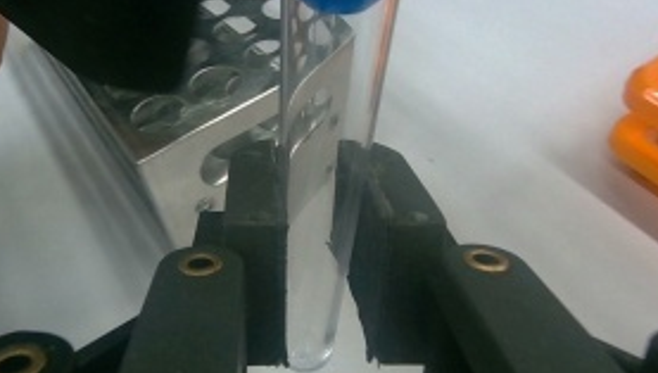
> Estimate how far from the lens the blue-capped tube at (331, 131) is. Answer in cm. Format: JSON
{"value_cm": 7.0}
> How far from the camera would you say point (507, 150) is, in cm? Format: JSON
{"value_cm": 25.7}
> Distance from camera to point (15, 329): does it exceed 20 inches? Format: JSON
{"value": false}
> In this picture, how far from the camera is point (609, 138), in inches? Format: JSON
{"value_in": 9.3}
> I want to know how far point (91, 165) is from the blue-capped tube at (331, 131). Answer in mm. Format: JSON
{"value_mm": 229}
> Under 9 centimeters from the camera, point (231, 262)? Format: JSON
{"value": true}
